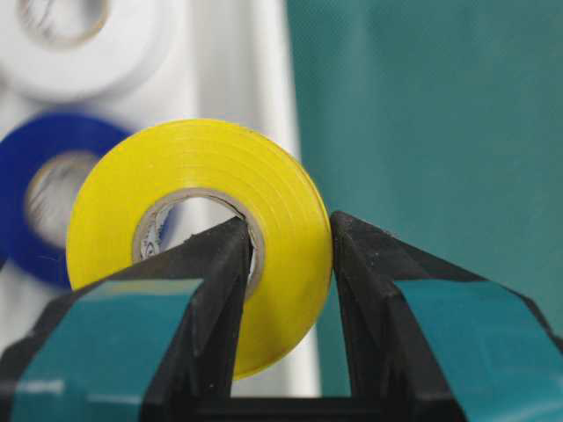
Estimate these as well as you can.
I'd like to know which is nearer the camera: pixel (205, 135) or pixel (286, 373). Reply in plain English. Pixel (205, 135) is closer to the camera.
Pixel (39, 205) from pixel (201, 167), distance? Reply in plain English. Around 11.9 cm.
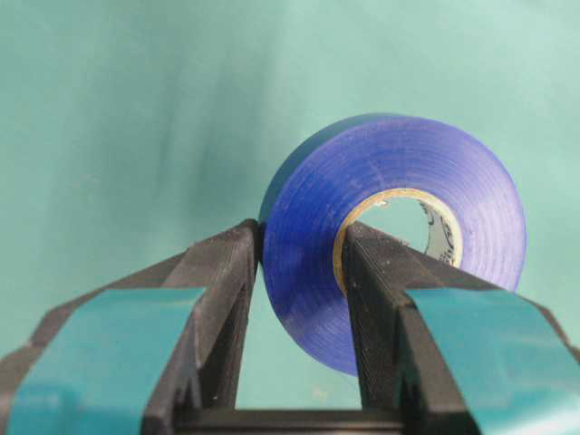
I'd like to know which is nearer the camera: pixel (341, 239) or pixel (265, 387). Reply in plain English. Pixel (341, 239) is closer to the camera.
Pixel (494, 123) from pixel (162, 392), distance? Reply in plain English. Around 22.0 cm.
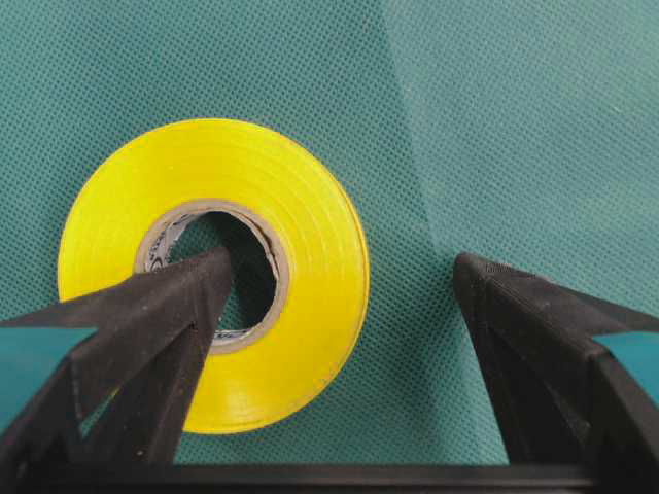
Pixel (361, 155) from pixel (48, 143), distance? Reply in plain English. Around 8.0 cm.
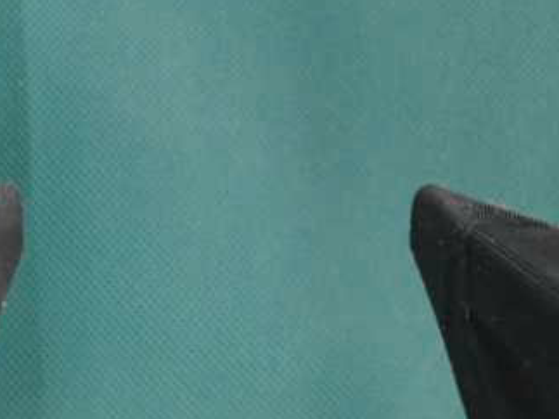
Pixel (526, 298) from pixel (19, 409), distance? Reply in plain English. Around 14.3 cm.
